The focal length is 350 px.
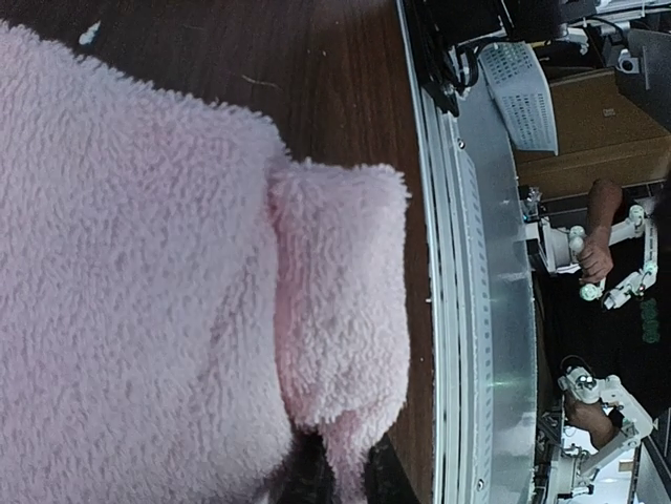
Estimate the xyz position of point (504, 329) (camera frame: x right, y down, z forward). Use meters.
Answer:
(0.172, 0.071, 0.349)

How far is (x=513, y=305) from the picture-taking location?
1.340 feet

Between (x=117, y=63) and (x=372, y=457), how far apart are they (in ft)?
0.371

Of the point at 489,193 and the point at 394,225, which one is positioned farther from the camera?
the point at 489,193

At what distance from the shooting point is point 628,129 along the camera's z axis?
1706mm

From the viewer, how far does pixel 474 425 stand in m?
0.225

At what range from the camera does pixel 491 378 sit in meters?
0.274

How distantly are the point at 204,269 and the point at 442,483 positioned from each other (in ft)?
0.638

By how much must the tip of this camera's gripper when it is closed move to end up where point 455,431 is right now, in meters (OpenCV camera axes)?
(0.071, 0.055, 0.110)

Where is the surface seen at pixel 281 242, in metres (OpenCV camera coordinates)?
(-0.014, -0.005, 0.079)

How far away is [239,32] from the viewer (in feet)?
0.316

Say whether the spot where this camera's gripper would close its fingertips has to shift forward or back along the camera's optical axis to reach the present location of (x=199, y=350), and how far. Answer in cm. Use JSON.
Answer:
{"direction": "back", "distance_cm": 2.7}

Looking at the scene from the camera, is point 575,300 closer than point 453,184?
No

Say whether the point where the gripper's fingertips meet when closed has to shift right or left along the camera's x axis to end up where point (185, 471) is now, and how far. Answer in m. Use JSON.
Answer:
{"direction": "left", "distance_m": 0.033}

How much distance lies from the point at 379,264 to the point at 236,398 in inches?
1.80

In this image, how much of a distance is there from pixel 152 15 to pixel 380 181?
7.8 centimetres

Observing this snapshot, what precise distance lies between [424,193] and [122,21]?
0.576 feet

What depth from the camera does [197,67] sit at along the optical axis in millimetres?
82

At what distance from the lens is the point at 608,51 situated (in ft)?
1.594

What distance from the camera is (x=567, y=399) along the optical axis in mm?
759

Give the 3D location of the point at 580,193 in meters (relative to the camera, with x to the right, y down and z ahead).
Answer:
(1.715, -0.501, 2.143)

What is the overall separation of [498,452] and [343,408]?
30.5cm

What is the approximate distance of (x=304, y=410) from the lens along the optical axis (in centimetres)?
7.8

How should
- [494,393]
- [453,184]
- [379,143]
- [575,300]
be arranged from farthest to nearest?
[575,300]
[494,393]
[453,184]
[379,143]

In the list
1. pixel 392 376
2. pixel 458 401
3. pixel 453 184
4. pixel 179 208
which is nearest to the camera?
pixel 179 208

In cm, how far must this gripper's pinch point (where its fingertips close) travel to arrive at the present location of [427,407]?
9.2

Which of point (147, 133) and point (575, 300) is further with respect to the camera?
point (575, 300)
